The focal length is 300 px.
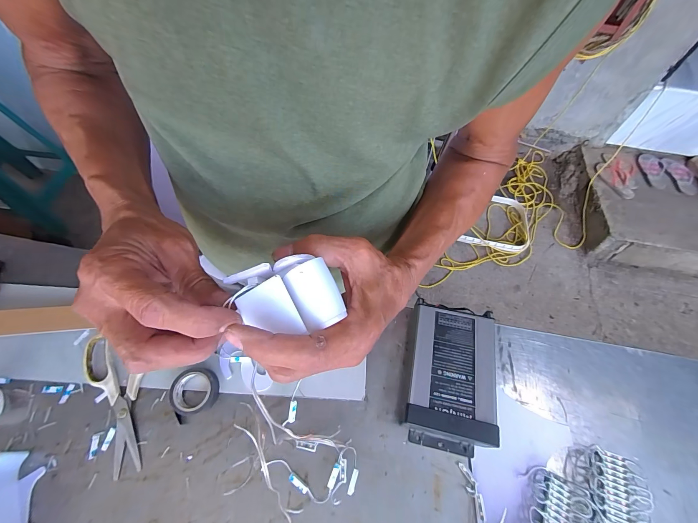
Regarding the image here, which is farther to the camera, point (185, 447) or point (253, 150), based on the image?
point (185, 447)

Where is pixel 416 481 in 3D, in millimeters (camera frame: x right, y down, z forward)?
(84, 275, 371)

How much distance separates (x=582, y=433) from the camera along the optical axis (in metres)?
0.401

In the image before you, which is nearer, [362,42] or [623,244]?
[362,42]

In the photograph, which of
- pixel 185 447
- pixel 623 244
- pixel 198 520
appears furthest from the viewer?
pixel 623 244

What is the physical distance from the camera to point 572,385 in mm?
437

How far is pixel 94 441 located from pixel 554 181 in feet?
6.557

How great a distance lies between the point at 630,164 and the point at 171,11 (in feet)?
6.750

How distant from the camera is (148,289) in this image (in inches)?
6.47

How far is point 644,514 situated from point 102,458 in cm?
65.4

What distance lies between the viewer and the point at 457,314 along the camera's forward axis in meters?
0.437

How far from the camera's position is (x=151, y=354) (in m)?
0.169

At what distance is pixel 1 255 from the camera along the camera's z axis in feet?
1.659

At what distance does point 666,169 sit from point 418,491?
202.9 cm

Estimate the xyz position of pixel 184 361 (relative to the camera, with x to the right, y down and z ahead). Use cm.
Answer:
(-10.0, 6.1, 18.0)

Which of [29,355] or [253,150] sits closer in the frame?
[253,150]

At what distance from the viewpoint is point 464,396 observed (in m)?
0.377

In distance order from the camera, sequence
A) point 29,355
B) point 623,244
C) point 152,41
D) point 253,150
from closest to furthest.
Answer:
point 152,41
point 253,150
point 29,355
point 623,244

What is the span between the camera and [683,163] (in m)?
1.511

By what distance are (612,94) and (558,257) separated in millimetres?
755

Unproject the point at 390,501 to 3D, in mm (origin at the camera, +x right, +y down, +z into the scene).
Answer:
(51, 291, 360)

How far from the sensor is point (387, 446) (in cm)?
38.9

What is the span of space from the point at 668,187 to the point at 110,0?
213.4 cm
